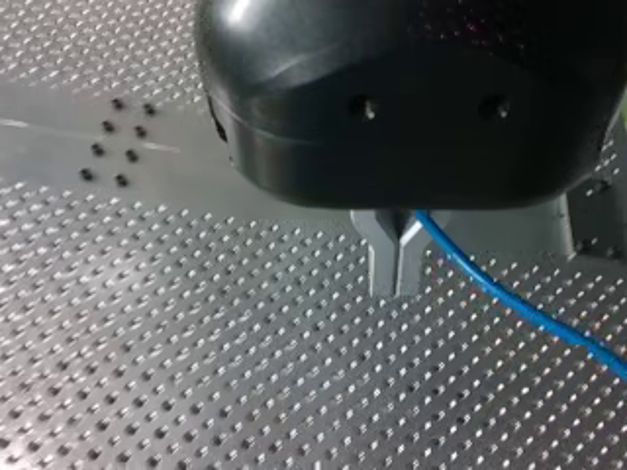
[INFO] distance camera to the table at (126, 343) (cm): 46
[INFO] the spot at (124, 108) z distance from camera (cm): 59
[INFO] depth reading for the spot at (130, 441) (cm): 42
